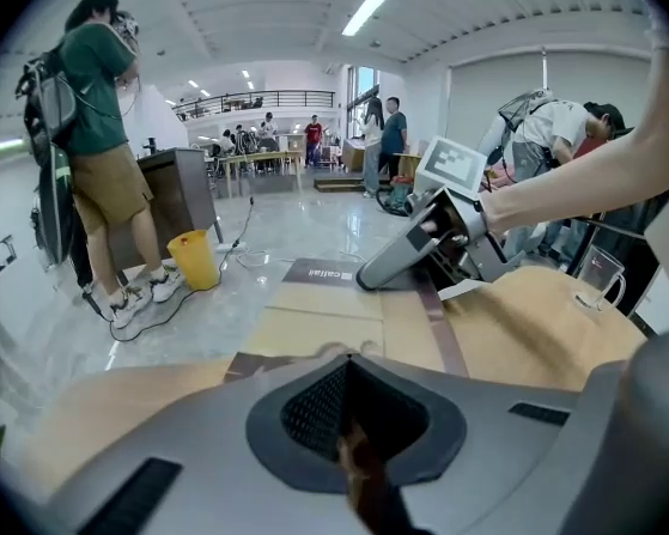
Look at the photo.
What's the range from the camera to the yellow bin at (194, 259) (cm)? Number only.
79.2

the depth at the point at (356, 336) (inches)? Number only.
5.2

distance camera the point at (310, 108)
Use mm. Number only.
4506

